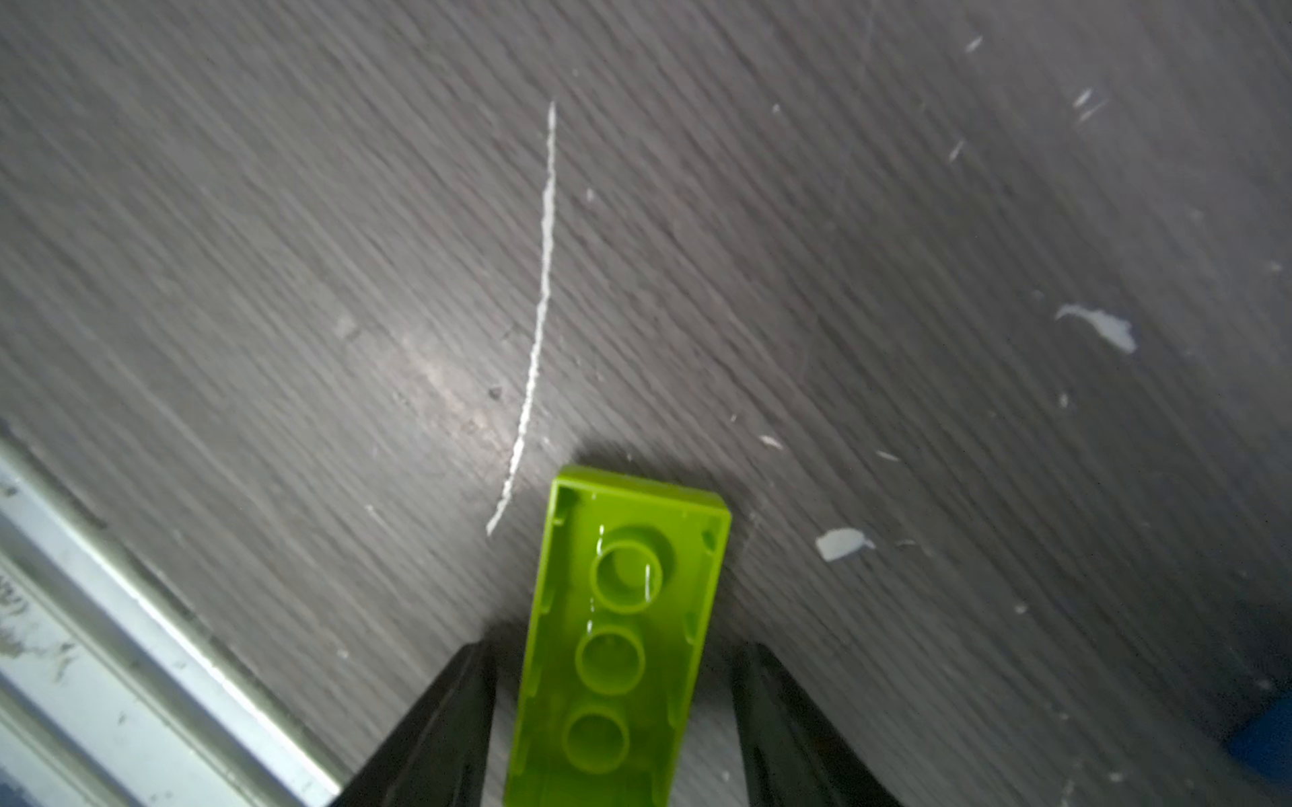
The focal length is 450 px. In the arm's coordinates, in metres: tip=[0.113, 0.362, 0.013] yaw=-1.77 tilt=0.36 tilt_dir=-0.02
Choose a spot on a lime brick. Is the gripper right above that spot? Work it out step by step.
Lime brick: pixel (629, 579)
Where the gripper would land: (625, 664)
Error right in the image ≈ 0.002 m
Error up in the image ≈ 0.022 m
Image right, in the arm's axes = (cos(yaw), sin(yaw)) = (cos(-1.77), sin(-1.77)) = (-0.198, -0.980)
Image up, in the arm's axes = (-sin(yaw), cos(yaw)) = (0.980, -0.198)
Move = error right * image right + error up * image up = 0.002 * (-0.198, -0.980) + 0.022 * (0.980, -0.198) = (0.021, -0.006) m
Goal = tip + move = (0.113, 0.362) + (0.021, -0.006) = (0.134, 0.356) m
Length of the move = sqrt(0.021^2 + (-0.006)^2) = 0.022 m
Lined up (within 0.02 m)? 0.022 >= 0.02, so no
